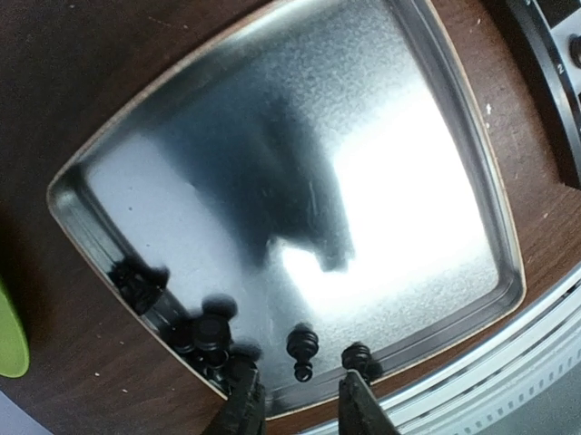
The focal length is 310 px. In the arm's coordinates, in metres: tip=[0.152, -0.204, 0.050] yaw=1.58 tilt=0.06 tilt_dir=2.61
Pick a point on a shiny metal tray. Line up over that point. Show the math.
Shiny metal tray: at (303, 174)
Going straight down, the gripper lands at: (298, 303)
Error right in the picture ≈ 0.002 m
Error up in the picture ≈ 0.060 m
Picture right, in the arm's axes = (cos(yaw), sin(yaw)) = (cos(1.58), sin(1.58)) = (-0.009, 1.000)
Picture up, in the arm's axes = (-sin(yaw), cos(yaw)) = (-1.000, -0.009)
Move = error right × picture right + error up × picture up = 0.002 × (-0.009, 1.000) + 0.060 × (-1.000, -0.009) = (-0.060, 0.001) m
New position = tip + move = (0.152, -0.204) + (-0.060, 0.001) = (0.092, -0.203) m
Distance to move = √((-0.060)² + 0.001²) = 0.060 m
Lined up already (within 0.02 m)? 0.060 ≥ 0.02, so no
